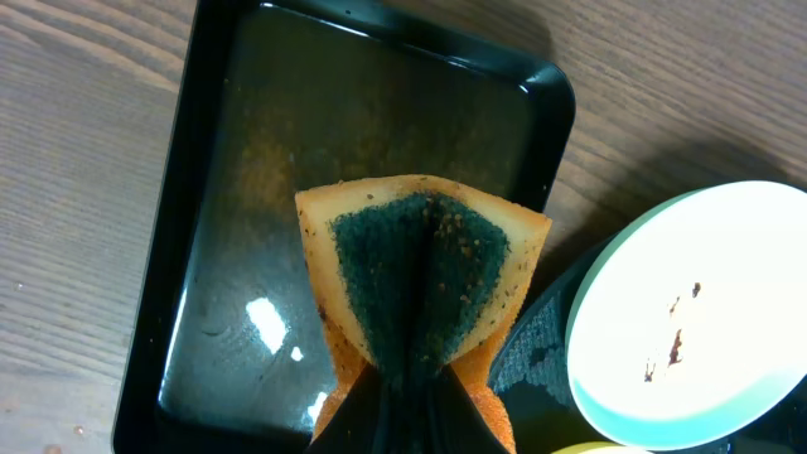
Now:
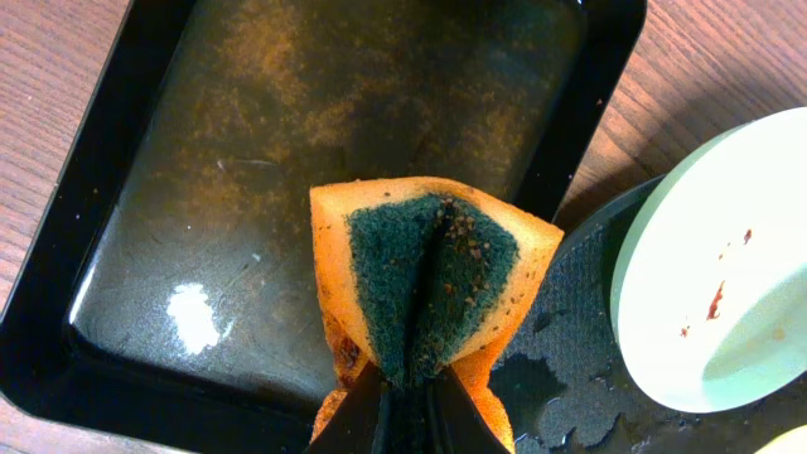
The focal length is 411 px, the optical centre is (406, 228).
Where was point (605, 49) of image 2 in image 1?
[552, 130]
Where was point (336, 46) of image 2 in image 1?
[319, 167]
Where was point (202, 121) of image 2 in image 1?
[226, 245]
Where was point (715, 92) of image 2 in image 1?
[682, 131]
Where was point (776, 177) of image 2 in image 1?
[748, 208]
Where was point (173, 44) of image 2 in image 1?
[195, 194]
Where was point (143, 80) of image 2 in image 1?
[177, 230]
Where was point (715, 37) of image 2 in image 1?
[674, 81]
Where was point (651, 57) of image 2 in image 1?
[609, 113]
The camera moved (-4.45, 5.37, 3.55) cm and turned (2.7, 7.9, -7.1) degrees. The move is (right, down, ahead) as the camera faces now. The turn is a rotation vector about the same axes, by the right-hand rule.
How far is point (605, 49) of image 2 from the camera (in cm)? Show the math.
Same point in image 1: (552, 130)
Lens distortion: small
Corrected for the turn = (552, 130) rotated by (-2.7, -7.9, 7.1) degrees = (499, 168)
Shift in y = 168 − 49 = 119 px
Pixels from centre = 168 − 228 = -60 px
Depth = (focal length × move down − pixels from centre × move ahead) / shift = (411 × 5.37 − (-60) × 3.55) / 119 = (2207.07 − (-213)) / 119 = 2420.07 / 119 = 20.3 cm
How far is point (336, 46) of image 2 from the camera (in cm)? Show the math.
Same point in image 1: (319, 167)
Lens distortion: small
Corrected for the turn = (319, 167) rotated by (-2.7, -7.9, 7.1) degrees = (266, 171)
Shift in y = 171 − 46 = 125 px
Pixels from centre = 171 − 228 = -57 px
Depth = (focal length × move down − pixels from centre × move ahead) / shift = (411 × 5.37 − (-57) × 3.55) / 125 = (2207.07 − (-202.35)) / 125 = 2409.42 / 125 = 19.3 cm
